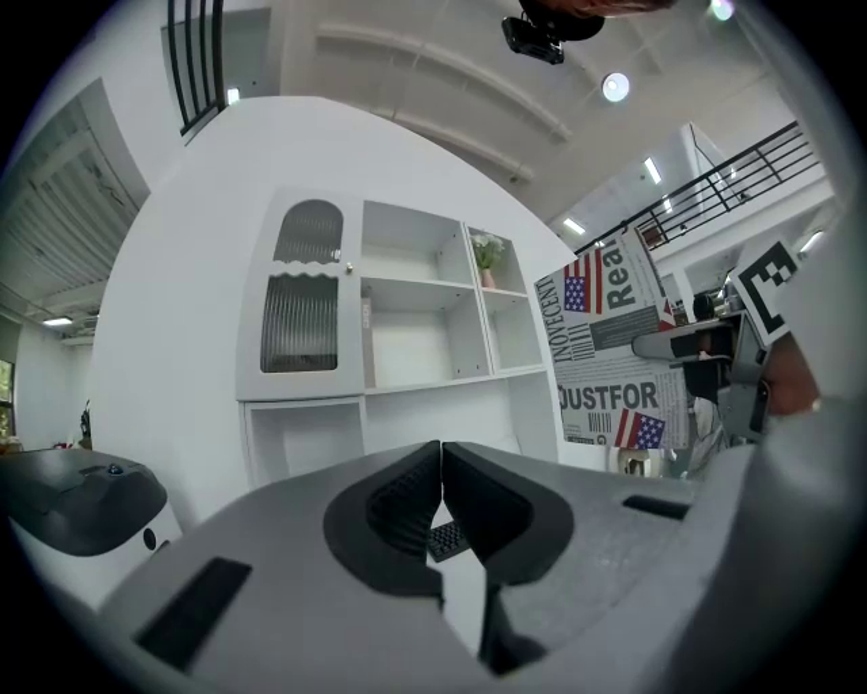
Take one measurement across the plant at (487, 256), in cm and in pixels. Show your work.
Real size ≈ 14.9 cm
Edge pixels: (487, 233), (487, 269)
Size in the image = 269 - 233 = 36 px
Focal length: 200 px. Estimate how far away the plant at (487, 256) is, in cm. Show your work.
Depth = focal length · real size / size in the image = 200 · 14.9 / 36 = 82.8 cm
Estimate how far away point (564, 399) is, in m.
0.27
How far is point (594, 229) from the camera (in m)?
4.03
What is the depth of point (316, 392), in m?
0.41
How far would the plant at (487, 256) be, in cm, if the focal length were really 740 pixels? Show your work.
Depth = focal length · real size / size in the image = 740 · 14.9 / 36 = 306.3 cm
